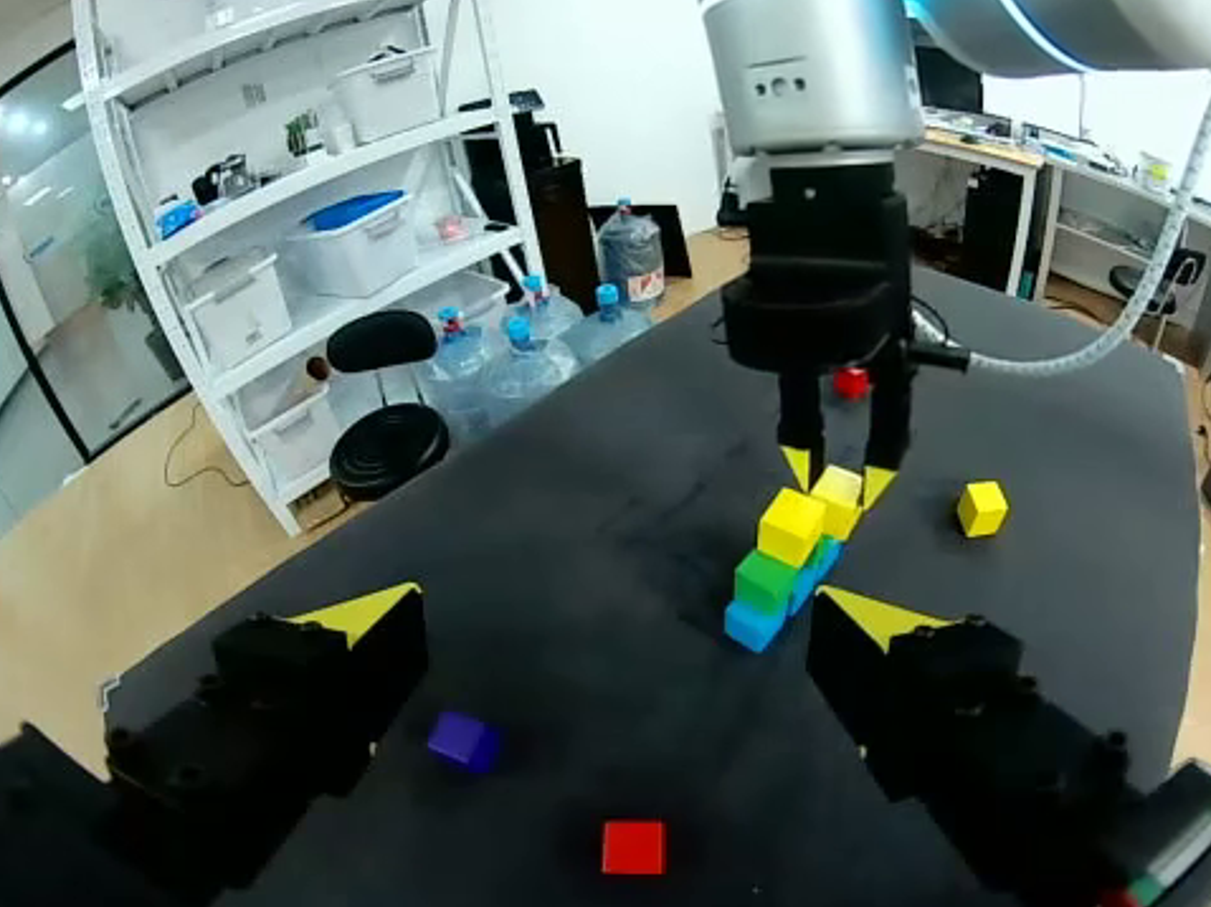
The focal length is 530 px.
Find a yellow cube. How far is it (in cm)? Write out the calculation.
Position in the image: (789, 528)
Endpoints: (774, 559), (805, 497)
Size in the image = √((805 - 774)² + (559 - 497)²) = 69 px
True size ≈ 4.0 cm
Depth = focal length × true size / size in the image = 530 × 4.0 / 69 = 30.7 cm
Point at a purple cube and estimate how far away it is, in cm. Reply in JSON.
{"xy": [464, 741], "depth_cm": 25.5}
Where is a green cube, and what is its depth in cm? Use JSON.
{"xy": [768, 578], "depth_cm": 29.1}
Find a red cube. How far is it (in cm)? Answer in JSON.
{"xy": [632, 844], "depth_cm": 20.0}
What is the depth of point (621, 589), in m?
0.369
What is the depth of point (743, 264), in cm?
249.8
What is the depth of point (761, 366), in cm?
21.7
